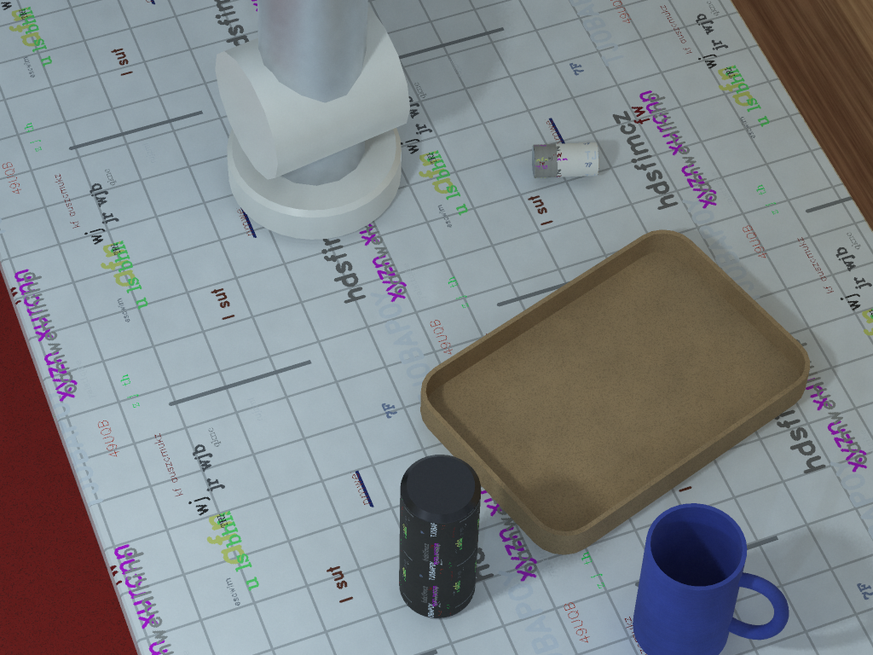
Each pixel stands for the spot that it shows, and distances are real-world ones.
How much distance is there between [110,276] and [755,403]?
19.47 inches

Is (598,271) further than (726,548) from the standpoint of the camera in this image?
Yes

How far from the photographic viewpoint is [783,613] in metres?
1.683

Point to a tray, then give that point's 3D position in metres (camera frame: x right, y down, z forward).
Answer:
[613,390], at (0.130, 0.046, 1.867)

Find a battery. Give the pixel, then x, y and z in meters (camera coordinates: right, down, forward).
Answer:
[565, 159], at (0.100, -0.130, 1.969)

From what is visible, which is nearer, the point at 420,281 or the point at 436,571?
the point at 436,571

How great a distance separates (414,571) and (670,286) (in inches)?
13.68

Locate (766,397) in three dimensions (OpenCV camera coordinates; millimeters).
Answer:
(243, 51, 1866)

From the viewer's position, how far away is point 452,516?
1650 mm

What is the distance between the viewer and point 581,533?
1.770 m

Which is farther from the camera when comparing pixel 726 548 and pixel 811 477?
pixel 811 477

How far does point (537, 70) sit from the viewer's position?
2053 millimetres

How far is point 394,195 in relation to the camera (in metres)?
1.966

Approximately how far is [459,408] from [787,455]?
0.790 ft

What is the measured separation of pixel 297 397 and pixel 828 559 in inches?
15.79

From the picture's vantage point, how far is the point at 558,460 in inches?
72.06

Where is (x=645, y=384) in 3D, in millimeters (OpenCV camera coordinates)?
(154, 42, 1871)

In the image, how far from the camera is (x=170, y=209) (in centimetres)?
196.3

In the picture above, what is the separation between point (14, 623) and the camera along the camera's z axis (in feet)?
8.103
